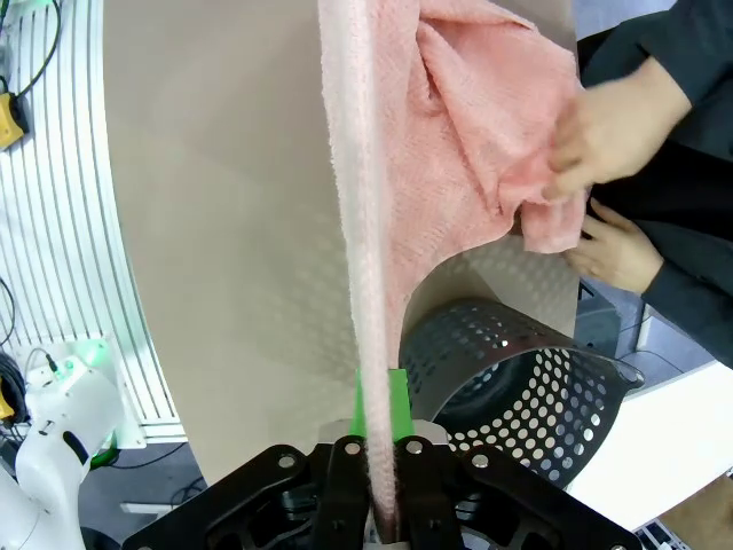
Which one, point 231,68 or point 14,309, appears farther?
point 14,309

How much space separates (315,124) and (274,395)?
0.349 meters

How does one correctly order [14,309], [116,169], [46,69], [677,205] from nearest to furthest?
[677,205] → [116,169] → [46,69] → [14,309]

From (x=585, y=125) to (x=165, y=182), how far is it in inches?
17.97

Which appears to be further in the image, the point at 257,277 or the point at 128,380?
the point at 128,380

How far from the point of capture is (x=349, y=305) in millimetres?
510

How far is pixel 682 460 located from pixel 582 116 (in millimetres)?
1040

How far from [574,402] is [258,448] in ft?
1.438

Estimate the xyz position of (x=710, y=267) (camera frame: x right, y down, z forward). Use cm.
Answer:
(38.2, -1.6, 35.0)

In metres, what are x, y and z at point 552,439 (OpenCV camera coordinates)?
(0.239, 0.203, 0.475)

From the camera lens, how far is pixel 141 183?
424 millimetres

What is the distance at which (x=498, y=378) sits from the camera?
1.914ft

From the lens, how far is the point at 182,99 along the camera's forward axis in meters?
0.403

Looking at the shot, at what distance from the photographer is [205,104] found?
41.0 cm

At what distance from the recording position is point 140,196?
1.405 ft

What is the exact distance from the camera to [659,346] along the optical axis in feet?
5.687

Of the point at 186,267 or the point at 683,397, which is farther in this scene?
the point at 683,397

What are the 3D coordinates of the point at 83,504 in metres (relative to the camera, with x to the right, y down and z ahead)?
(-1.494, 1.164, 1.576)

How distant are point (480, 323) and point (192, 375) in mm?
368

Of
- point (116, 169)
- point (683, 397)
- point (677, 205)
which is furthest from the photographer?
point (683, 397)

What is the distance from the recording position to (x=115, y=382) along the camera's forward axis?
631 millimetres

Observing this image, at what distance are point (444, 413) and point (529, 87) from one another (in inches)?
17.75

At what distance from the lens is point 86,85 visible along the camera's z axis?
0.490 metres
